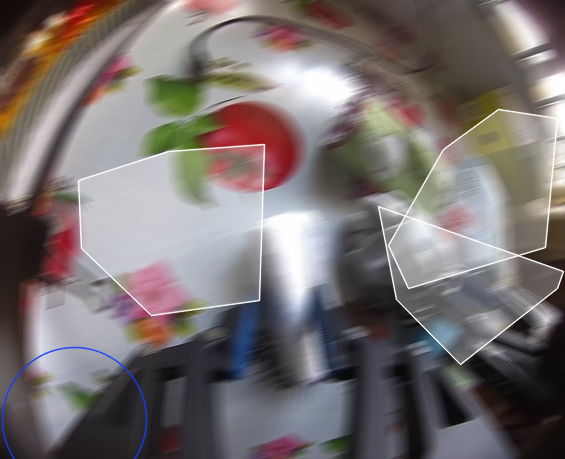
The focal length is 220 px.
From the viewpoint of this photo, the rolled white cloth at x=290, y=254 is 10.9 centimeters away.
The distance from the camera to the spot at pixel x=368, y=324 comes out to 15.6 centimeters.
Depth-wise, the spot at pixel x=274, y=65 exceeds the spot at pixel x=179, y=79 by 2.4 centimeters.
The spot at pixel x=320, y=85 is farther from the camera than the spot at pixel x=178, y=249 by 3.5 centimeters.
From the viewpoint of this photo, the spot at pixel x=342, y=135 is 12.4 centimeters away.
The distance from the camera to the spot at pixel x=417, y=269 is 11.6 centimeters.
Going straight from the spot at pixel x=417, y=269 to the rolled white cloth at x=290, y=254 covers 8.3 centimeters.
